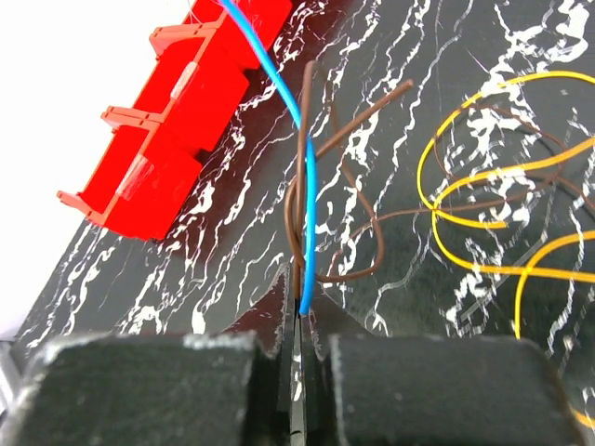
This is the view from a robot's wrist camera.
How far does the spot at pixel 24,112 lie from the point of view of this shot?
About 50.8 centimeters
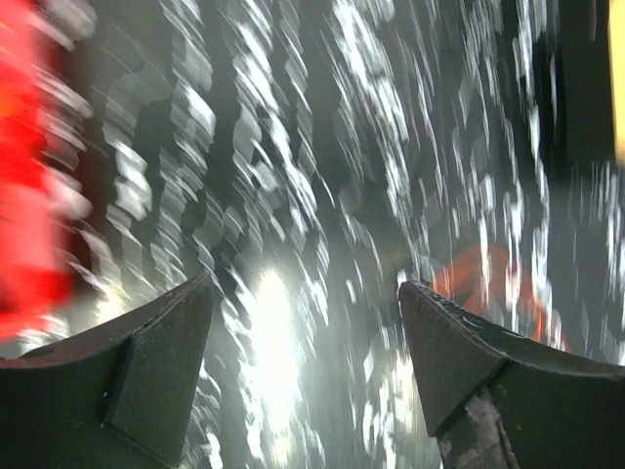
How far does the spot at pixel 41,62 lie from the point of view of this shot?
About 28.8 centimeters
